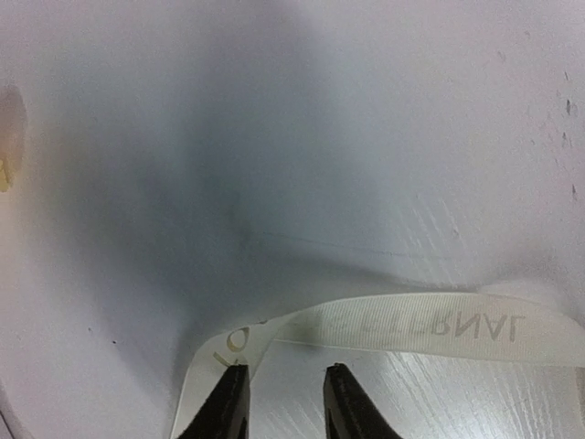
(1) At which pixel can you see a ribbon, and how far away, in cm?
Solution: 411,331, 9.9 centimeters
